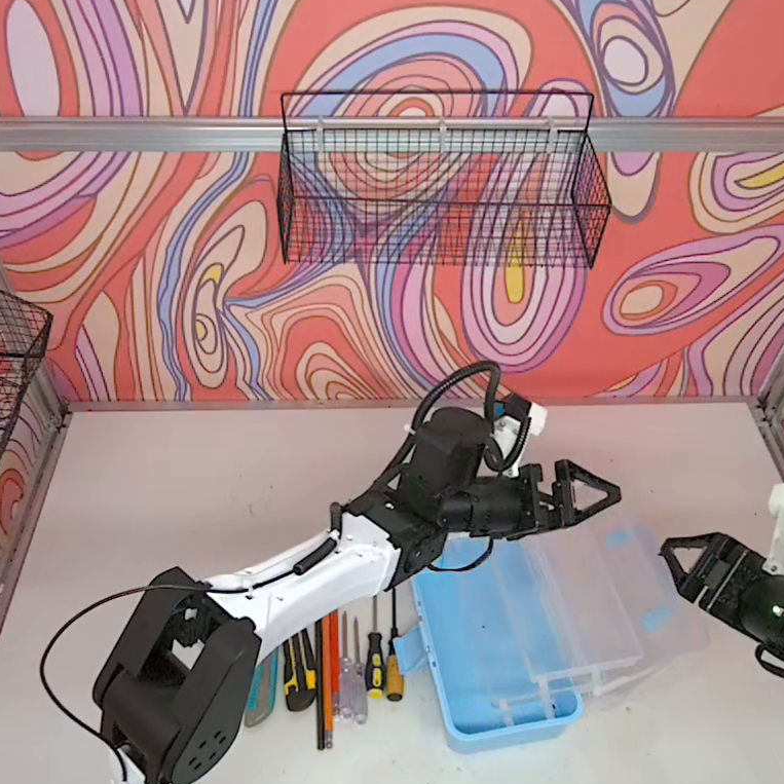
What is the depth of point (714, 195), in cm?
102.2
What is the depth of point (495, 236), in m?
1.058
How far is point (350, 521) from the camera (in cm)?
65.4
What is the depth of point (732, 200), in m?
1.024
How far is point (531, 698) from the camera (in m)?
0.807
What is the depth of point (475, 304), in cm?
115.4
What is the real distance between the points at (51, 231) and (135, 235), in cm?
11.0
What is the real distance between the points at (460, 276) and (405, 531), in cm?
57.9
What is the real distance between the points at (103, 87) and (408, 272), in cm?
45.8
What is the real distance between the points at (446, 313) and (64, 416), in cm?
64.9
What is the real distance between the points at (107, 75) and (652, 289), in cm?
79.4
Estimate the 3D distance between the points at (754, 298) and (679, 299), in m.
0.113
